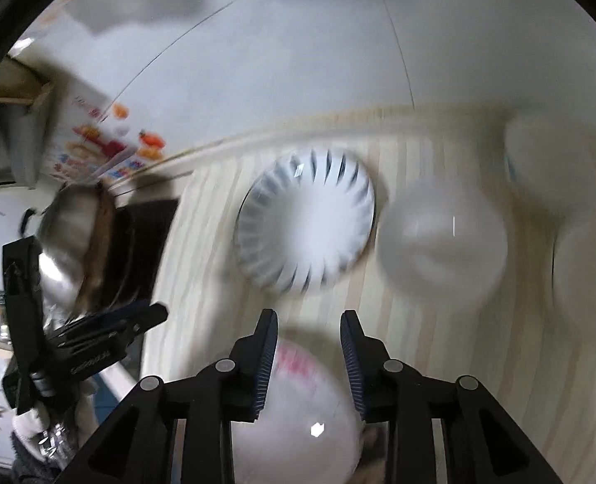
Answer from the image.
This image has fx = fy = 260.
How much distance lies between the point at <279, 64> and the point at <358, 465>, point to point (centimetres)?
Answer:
41.2
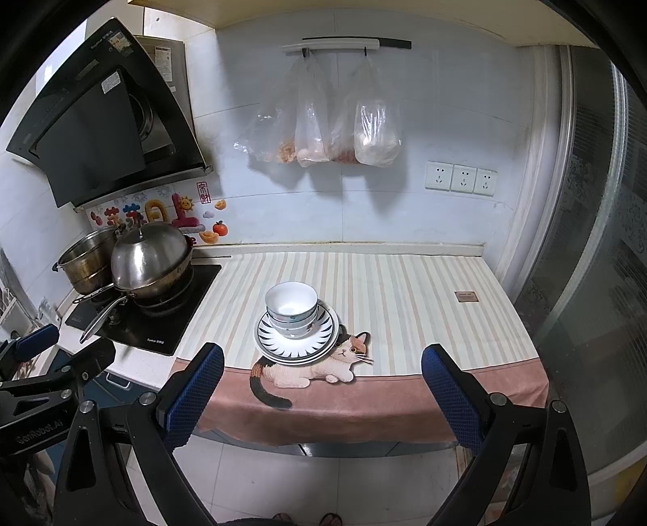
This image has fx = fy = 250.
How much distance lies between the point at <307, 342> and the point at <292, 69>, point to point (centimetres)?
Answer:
68.0
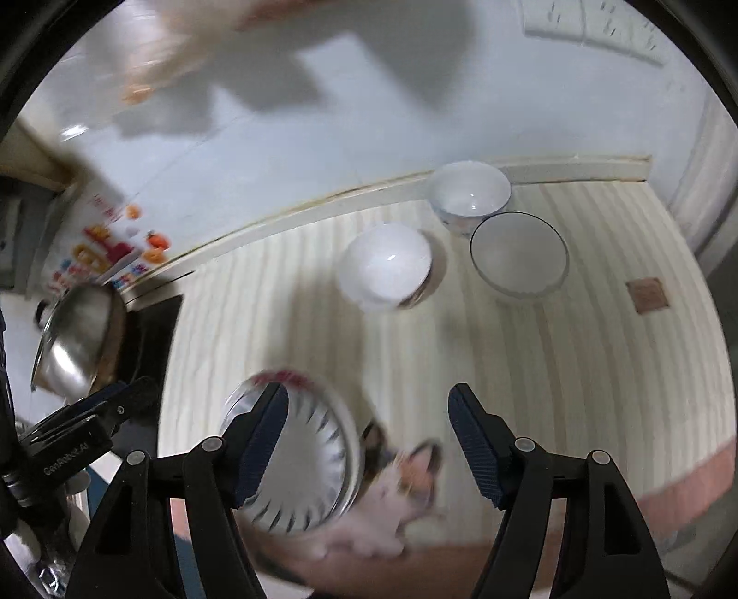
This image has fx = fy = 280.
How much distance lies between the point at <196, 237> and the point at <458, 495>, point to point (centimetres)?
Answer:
59.6
